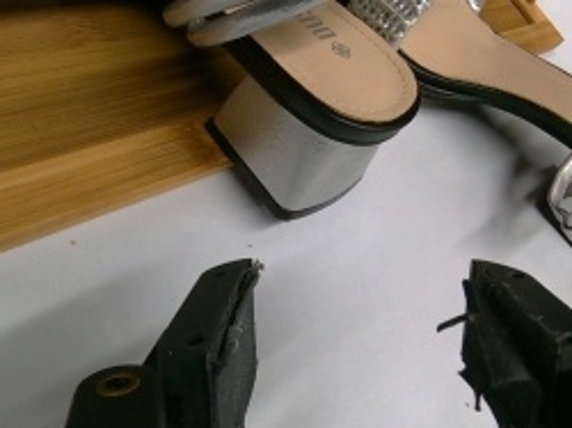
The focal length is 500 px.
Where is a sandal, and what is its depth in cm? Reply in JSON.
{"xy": [321, 104], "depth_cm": 14.7}
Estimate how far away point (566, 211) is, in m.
0.262
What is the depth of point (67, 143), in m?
0.167
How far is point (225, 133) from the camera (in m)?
0.181
